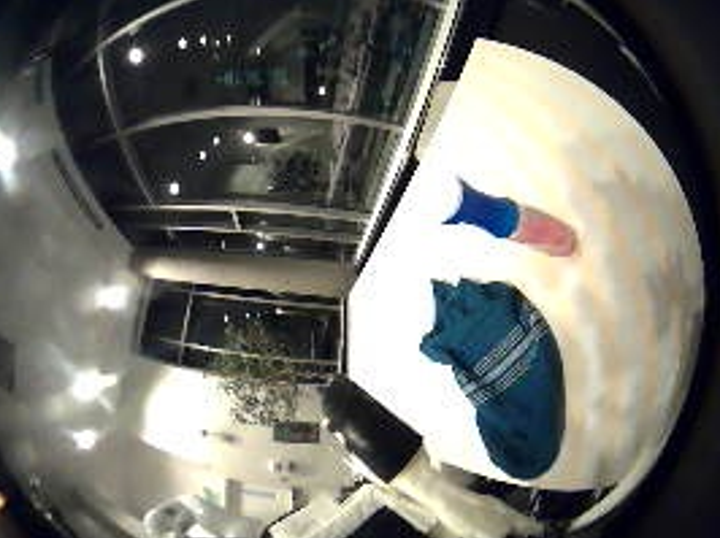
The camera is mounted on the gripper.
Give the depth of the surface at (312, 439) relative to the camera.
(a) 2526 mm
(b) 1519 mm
a
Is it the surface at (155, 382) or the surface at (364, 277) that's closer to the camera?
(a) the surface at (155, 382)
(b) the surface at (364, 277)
b
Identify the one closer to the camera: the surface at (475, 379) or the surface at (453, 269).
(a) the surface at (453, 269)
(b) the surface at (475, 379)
b
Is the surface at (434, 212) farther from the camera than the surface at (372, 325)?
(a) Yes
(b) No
b
